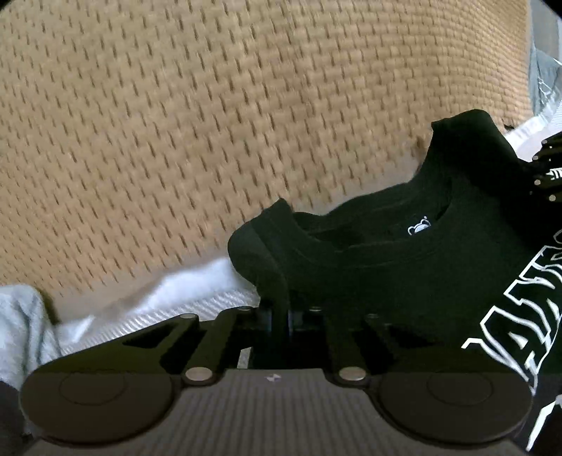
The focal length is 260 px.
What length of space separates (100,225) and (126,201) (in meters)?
0.03

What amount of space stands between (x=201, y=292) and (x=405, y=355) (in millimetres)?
179

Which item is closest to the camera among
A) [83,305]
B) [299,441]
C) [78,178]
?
[299,441]

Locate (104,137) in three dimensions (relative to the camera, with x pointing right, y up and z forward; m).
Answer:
(-0.147, 0.079, 0.152)

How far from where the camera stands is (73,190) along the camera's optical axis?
6.12 inches

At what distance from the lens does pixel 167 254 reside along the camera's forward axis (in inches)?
8.49

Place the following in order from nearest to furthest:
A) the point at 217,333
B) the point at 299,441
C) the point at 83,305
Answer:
the point at 299,441 → the point at 217,333 → the point at 83,305

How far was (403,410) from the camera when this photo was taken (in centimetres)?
4.3

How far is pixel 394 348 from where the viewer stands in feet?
0.22

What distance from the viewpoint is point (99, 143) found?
0.499ft

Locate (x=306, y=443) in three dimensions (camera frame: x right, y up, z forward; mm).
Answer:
(2, -38, 37)

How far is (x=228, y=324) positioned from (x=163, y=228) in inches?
6.06

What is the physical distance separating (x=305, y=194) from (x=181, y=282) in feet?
0.44

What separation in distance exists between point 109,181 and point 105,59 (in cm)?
10.1

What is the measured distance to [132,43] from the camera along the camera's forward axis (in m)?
0.13

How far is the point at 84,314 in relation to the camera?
19.8cm

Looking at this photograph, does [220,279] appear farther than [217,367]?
Yes

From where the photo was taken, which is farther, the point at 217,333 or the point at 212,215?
the point at 212,215

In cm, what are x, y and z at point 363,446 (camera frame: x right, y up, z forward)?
(1.3, -3.8, 3.5)

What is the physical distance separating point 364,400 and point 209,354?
4.4 centimetres

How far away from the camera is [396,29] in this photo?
0.19 metres

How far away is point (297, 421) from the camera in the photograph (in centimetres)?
4.3

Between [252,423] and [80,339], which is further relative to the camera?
[80,339]
